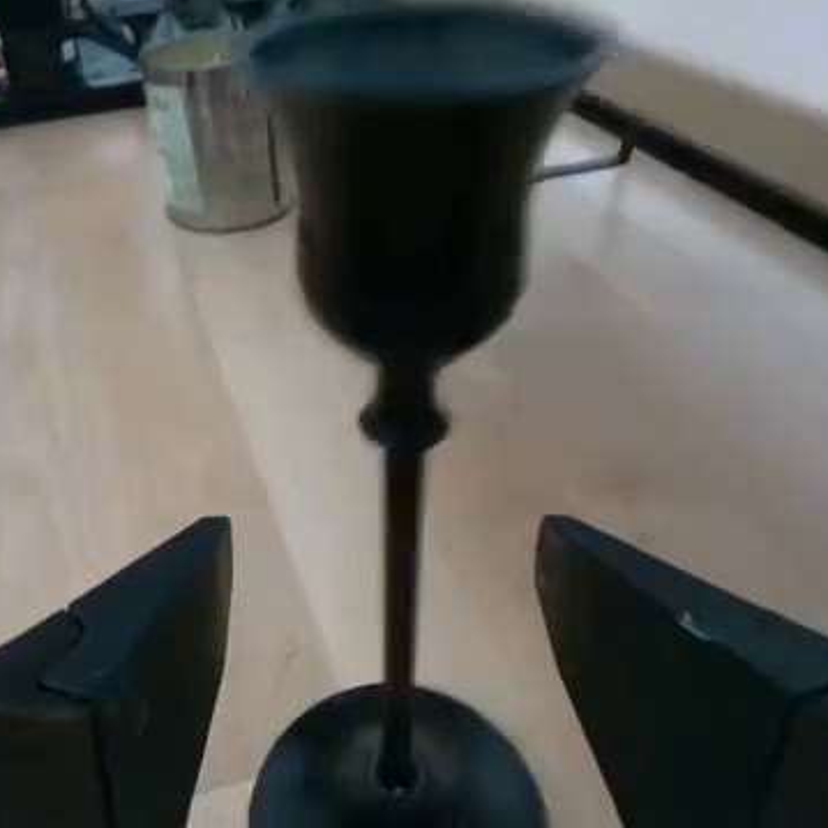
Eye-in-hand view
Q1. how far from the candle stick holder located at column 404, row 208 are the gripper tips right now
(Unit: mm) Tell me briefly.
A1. Estimated at 59 mm.

